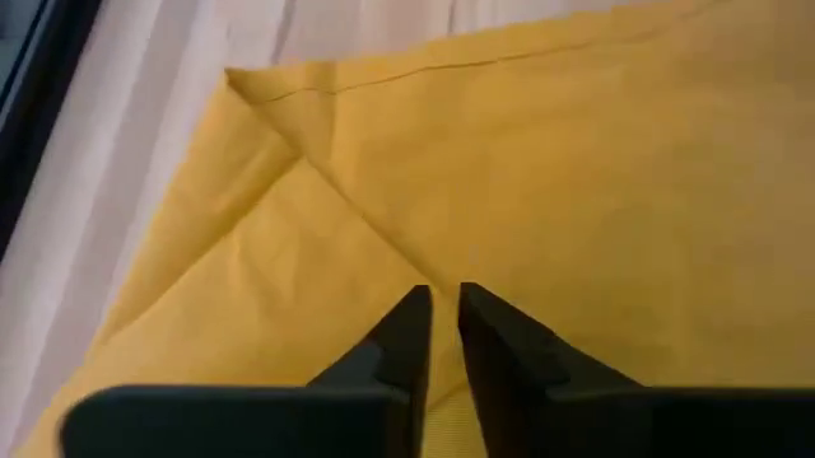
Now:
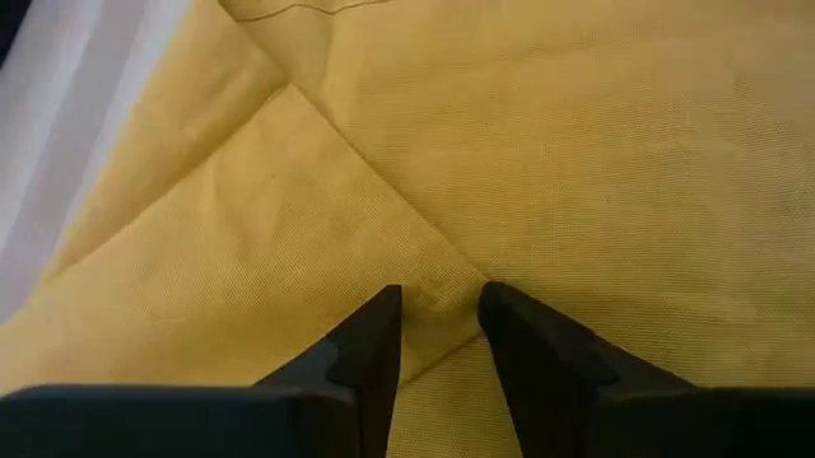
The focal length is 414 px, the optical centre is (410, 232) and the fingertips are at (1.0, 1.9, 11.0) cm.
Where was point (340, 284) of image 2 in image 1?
[351, 329]
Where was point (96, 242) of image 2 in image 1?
[140, 308]
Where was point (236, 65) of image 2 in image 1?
[253, 145]
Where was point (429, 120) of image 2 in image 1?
[421, 185]
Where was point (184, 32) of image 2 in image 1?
[208, 119]
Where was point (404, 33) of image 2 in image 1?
[396, 110]
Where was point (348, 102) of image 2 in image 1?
[352, 173]
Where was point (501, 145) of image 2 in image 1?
[483, 205]
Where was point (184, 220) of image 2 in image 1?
[216, 283]
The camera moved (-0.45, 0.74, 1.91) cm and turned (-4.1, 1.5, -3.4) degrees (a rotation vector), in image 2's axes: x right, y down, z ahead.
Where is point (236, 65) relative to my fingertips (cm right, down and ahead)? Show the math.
Match in image 1: (253, 145)
Lens distortion: small
Without the rotation = (253, 145) rotated by (4.1, -1.5, 3.4) degrees = (244, 103)
Shift in y = 103 - 65 = 38 px
Pixels from centre = 103 - 232 = -129 px
Depth = (focal length × move down - pixels from centre × move ahead) / shift = (414 × 0.74 - (-129) × 1.91) / 38 = (306.36 - (-246.39)) / 38 = 552.75 / 38 = 14.5 cm
Right of the camera = (x - centre x) × depth / focal length = (236 - 410) × 14.5 / 414 = -6.1 cm
Down from the camera = (y - centre y) × depth / focal length = (65 - 232) × 14.5 / 414 = -5.8 cm
Offset = (right, down, depth) - fingertips = (-6.1, -5.8, 14.5) - (1.0, 1.9, 11.0) = (-7.1, -7.7, 3.5) cm
Would closing now pinch that exact spot? no
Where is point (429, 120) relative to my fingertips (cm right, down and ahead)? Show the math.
Match in image 1: (421, 185)
Lens distortion: small
Without the rotation = (421, 185) rotated by (4.1, -1.5, 3.4) degrees = (414, 155)
Shift in y = 155 - 120 = 35 px
Pixels from centre = 155 - 232 = -77 px
Depth = (focal length × move down - pixels from centre × move ahead) / shift = (414 × 0.74 - (-77) × 1.91) / 35 = (306.36 - (-147.07)) / 35 = 453.43 / 35 = 13.0 cm
Right of the camera = (x - centre x) × depth / focal length = (429 - 410) × 13.0 / 414 = 0.6 cm
Down from the camera = (y - centre y) × depth / focal length = (120 - 232) × 13.0 / 414 = -3.5 cm
Offset = (right, down, depth) - fingertips = (0.6, -3.5, 13.0) - (1.0, 1.9, 11.0) = (-0.4, -5.4, 2.0) cm
Would closing now pinch that exact spot? no
